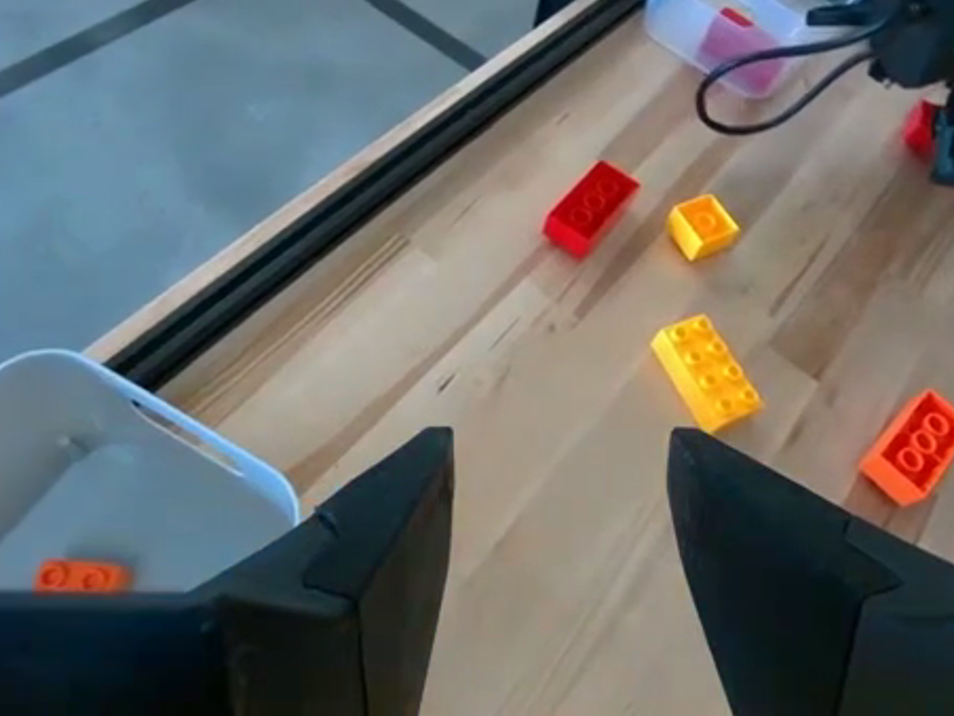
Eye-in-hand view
If the left and right halves of the photo were swapped, would the orange block @ (81,577) end up in the right half? yes
Pushed sideways the long way to the frame's border, which border does the orange block @ (81,577) hit, left or right? right
In a per-half count of items, which half's total, left or right, does the white tray @ (62,455) add to? left
